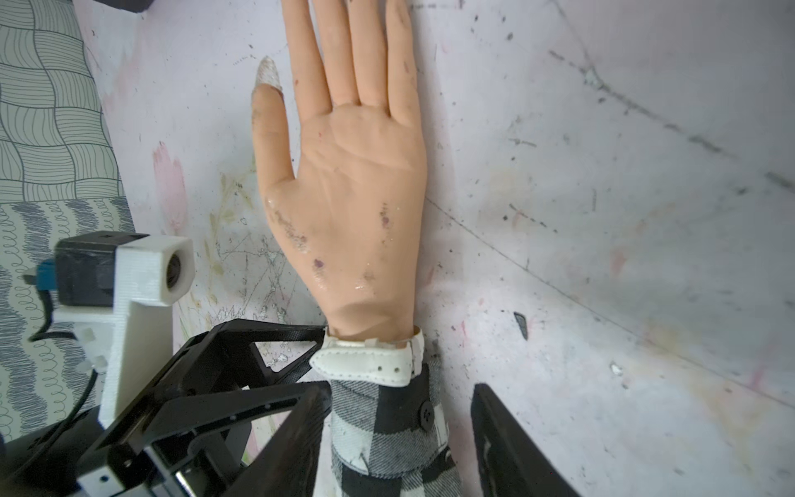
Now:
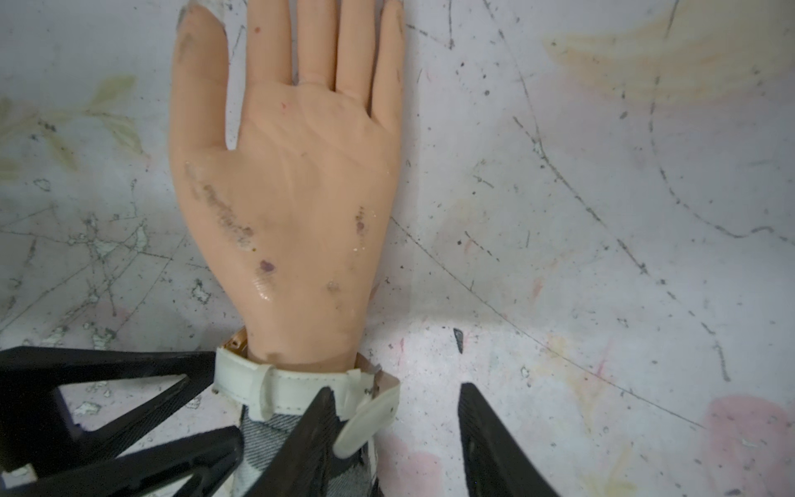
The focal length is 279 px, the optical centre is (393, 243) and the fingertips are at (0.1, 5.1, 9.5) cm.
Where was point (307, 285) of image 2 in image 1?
[349, 276]
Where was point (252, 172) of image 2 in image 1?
[303, 194]
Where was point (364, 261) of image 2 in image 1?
[393, 251]
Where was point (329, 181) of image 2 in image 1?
[356, 187]
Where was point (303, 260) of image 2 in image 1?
[342, 257]
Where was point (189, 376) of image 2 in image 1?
[317, 342]
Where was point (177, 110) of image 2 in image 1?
[257, 163]
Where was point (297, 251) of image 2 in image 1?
[338, 249]
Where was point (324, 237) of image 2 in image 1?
[356, 236]
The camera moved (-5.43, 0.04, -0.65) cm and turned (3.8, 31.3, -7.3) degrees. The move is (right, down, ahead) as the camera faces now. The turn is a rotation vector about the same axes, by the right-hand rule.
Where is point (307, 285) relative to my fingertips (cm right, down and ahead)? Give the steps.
Match in image 1: (349, 276)
Lens distortion: small
Without the rotation = (349, 276) rotated by (-3.8, -31.3, 7.3) degrees = (148, 289)
Disparity in x = 148 - 307 = -159 px
Pixels from centre = 148 - 393 = -245 px
Depth = (focal length * move right - pixels from centre * move ahead) / disparity = (279 * (-5.43) - (-245) * (-0.65)) / (-159) = (-1514.97 - 159.25) / (-159) = -1674.22 / (-159) = 10.5 cm
Right of the camera = (x - centre x) * depth / focal length = (307 - 393) * 10.5 / 279 = -3.2 cm
Down from the camera = (y - centre y) * depth / focal length = (285 - 243) * 10.5 / 279 = 1.6 cm
Offset = (right, down, depth) - fingertips = (-3.2, 1.6, 10.5) - (0.1, 5.1, 9.5) = (-3.3, -3.5, 1.0) cm
Would closing now pinch that exact spot? no
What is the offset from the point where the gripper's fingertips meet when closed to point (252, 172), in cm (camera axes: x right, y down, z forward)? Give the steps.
Match in image 1: (303, 194)
Lens distortion: small
Without the rotation = (303, 194) rotated by (-3.8, -31.3, 7.3) degrees = (85, 168)
Disparity in x = 85 - 252 = -167 px
Pixels from centre = 85 - 393 = -308 px
Depth = (focal length * move right - pixels from centre * move ahead) / disparity = (279 * (-5.43) - (-308) * (-0.65)) / (-167) = (-1514.97 - 200.2) / (-167) = -1715.17 / (-167) = 10.3 cm
Right of the camera ~ -5.3 cm
Down from the camera ~ -2.4 cm
Offset = (right, down, depth) - fingertips = (-5.3, -2.4, 10.3) - (0.1, 5.1, 9.5) = (-5.4, -7.5, 0.8) cm
Would closing now pinch that exact spot? no
